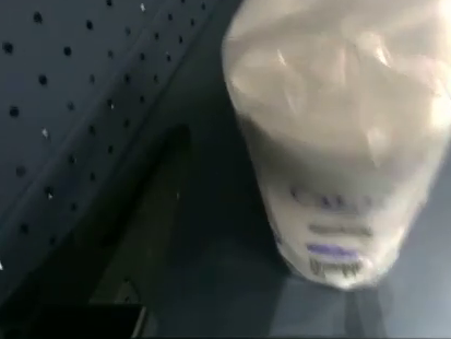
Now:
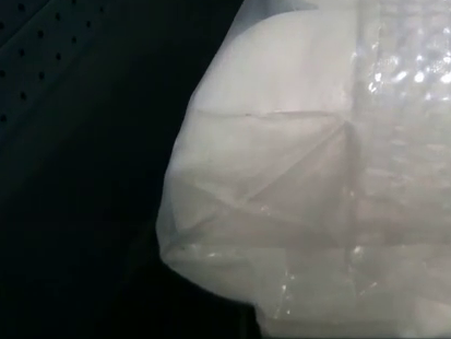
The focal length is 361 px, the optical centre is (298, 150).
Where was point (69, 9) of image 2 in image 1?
[195, 0]
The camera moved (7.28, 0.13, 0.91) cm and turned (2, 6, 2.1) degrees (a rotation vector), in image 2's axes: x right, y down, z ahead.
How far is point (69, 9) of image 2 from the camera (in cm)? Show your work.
Match in image 1: (195, 0)
Lens distortion: small
Without the rotation = (195, 0) rotated by (-2, -6, -2.1) degrees = (149, 14)
Disparity in x = 149 - 69 = 80 px
Pixels from centre = 149 - 298 = -149 px
Depth = (focal length * move right - pixels from centre * move ahead) / disparity = (361 * 7.28 - (-149) * 0.91) / 80 = (2628.08 - (-135.59)) / 80 = 2763.67 / 80 = 34.5 cm
